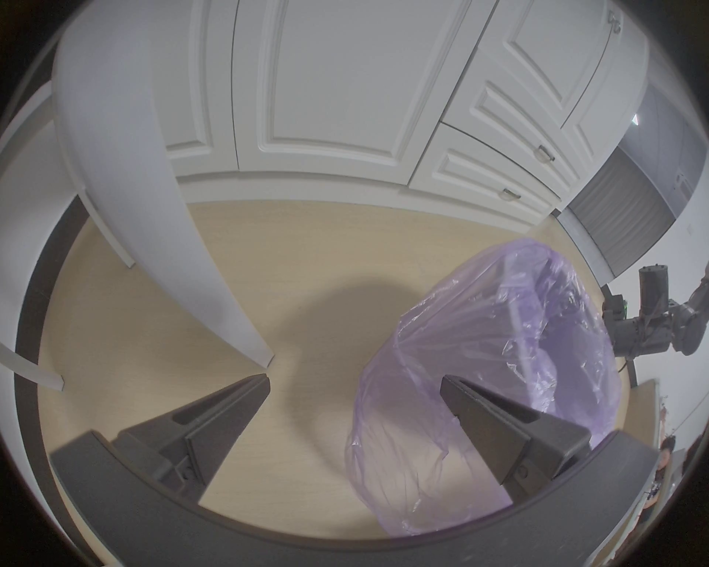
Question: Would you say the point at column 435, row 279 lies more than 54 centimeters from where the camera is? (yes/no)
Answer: no

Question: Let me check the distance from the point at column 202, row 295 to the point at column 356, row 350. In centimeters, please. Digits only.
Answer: 25

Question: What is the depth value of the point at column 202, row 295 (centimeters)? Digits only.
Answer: 8

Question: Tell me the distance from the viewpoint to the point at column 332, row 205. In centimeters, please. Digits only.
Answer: 47

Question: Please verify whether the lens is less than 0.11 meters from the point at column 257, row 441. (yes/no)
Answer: no

